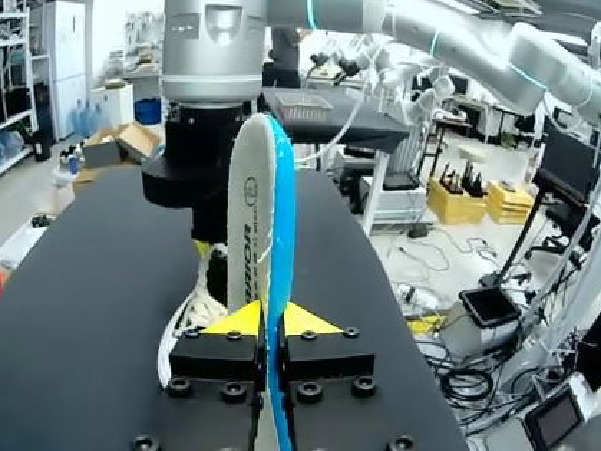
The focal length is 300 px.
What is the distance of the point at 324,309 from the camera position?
44.3 cm

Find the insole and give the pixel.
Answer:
(250, 203)

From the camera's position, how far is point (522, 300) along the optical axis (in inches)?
40.36

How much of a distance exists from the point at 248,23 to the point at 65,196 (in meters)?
1.905

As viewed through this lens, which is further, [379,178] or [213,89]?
[379,178]

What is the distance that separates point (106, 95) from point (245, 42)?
12.103 feet

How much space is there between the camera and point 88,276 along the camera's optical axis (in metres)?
0.416

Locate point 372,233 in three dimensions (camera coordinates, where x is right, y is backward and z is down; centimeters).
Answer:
(49.1, -203.9, 5.9)

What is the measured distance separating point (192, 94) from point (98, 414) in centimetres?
36.2

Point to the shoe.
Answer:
(181, 332)

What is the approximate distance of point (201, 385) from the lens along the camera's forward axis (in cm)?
7.2

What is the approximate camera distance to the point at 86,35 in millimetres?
2881

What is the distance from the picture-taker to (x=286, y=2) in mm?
252

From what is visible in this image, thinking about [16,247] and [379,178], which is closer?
[16,247]

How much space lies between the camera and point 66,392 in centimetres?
24.6

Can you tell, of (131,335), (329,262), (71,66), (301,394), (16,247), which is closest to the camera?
(301,394)

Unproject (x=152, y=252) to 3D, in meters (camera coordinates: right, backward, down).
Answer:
(-0.263, -0.499, 0.053)

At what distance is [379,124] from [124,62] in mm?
4168

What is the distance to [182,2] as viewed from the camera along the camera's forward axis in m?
0.181
